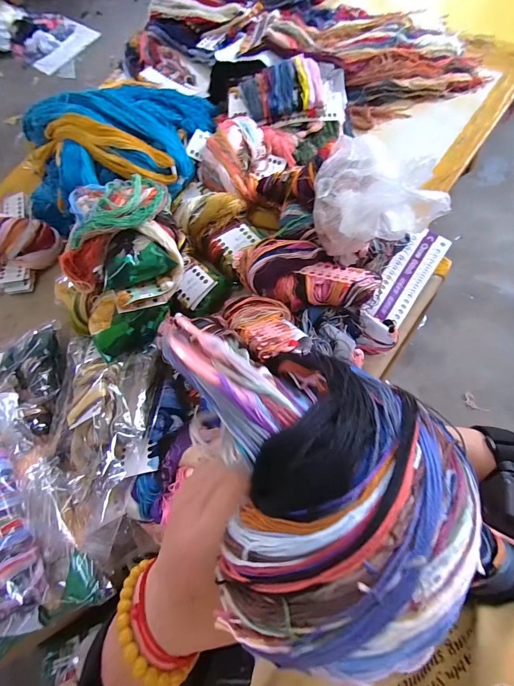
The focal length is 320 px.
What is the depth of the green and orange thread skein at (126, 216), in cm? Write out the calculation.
Edge pixels: (65, 246), (178, 245)
Real size: about 21.7 cm
Size in the image = sqrt((178 - 65)^2 + (246 - 245)^2) = 113 px
Depth = focal length * real size / size in the image = 320 * 21.7 / 113 = 61.5 cm
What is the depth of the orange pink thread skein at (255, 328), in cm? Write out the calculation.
Edge pixels: (247, 296), (268, 358)
Real size: about 11.9 cm
Size in the image = sqrt((268 - 247)^2 + (358 - 296)^2) = 65 px
Depth = focal length * real size / size in the image = 320 * 11.9 / 65 = 58.6 cm
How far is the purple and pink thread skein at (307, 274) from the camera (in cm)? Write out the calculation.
Edge pixels: (243, 250), (365, 303)
Real size: about 25.9 cm
Size in the image = sqrt((365 - 243)^2 + (303 - 250)^2) = 133 px
Depth = focal length * real size / size in the image = 320 * 25.9 / 133 = 62.3 cm
